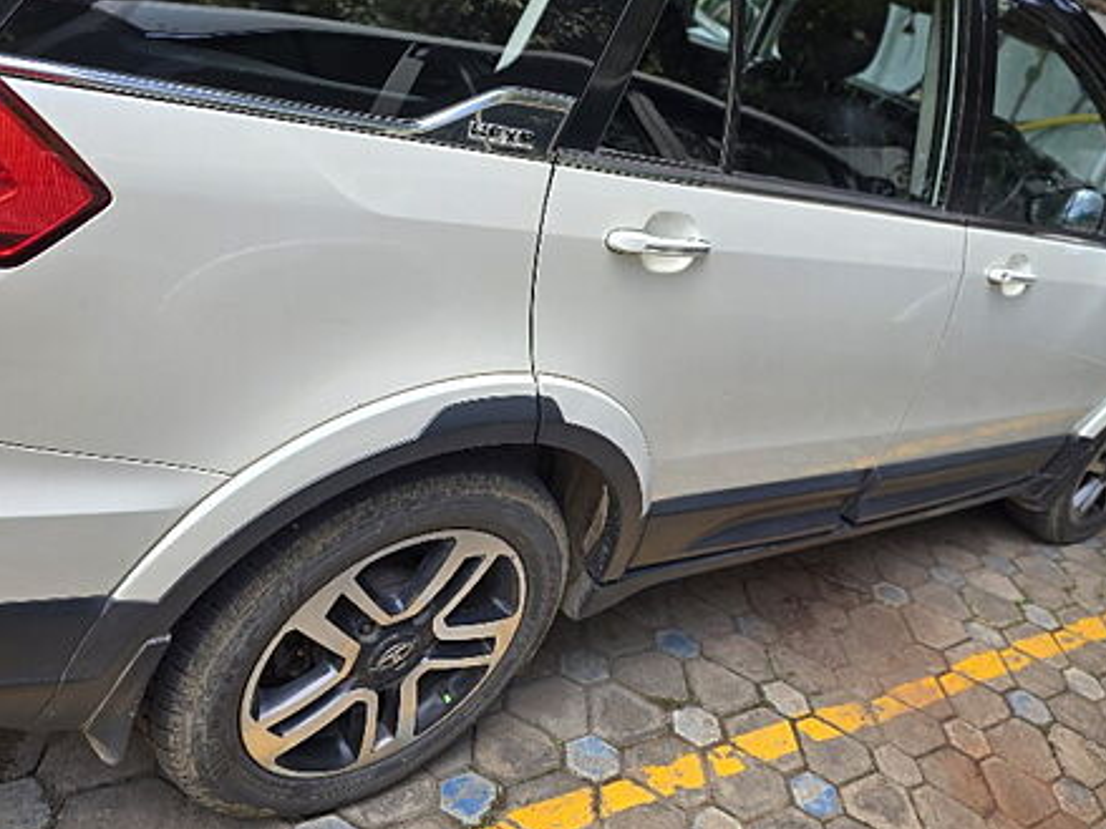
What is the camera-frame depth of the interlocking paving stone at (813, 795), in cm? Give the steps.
Edges: (792, 795), (838, 795)
Real size across the line of sight ≈ 10.5 cm
Size in the image = 838 - 792 = 46 px
Focal length ≈ 1050 px
Distance from the camera = focal length · real size / size in the image = 1050 · 10.5 / 46 = 239.7 cm
